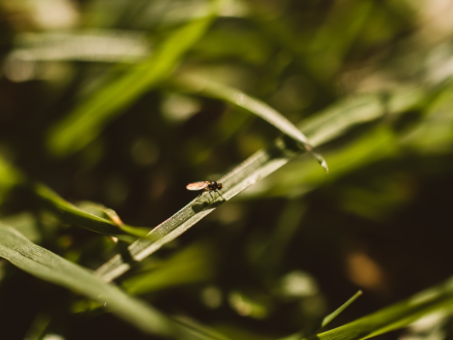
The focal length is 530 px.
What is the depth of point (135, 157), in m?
0.079
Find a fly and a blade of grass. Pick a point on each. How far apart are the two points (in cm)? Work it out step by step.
Fly: at (206, 187), depth ~ 6.3 cm
Blade of grass: at (243, 182), depth ~ 6.0 cm
Difference across the image ~ 0.4 cm
Depth difference = 6.3 - 6.0 = 0.3 cm
Distance = sqrt(difference across the image**2 + depth difference**2) = sqrt(0.4**2 + 0.3**2) = 0.5 cm
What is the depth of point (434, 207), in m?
0.079
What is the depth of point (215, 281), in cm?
7.0
